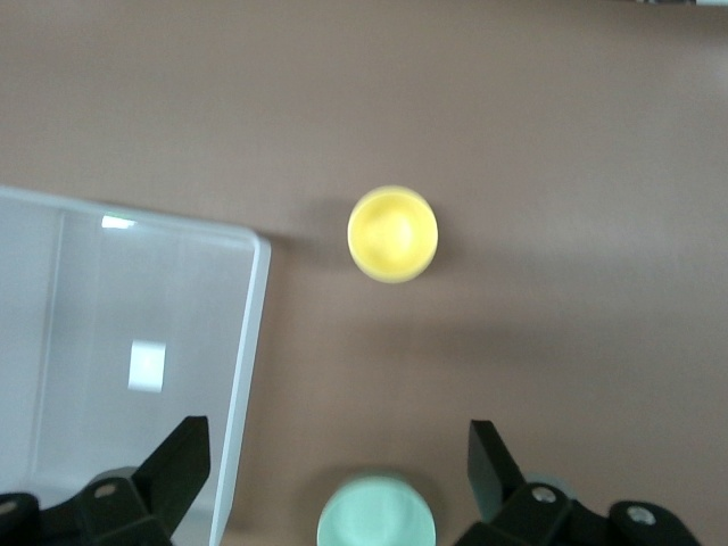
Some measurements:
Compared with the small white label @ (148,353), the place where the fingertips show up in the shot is lower.
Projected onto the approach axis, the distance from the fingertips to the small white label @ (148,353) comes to 12 inches.
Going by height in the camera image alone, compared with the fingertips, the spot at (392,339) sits higher.
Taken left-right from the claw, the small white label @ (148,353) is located 9 inches to the left.
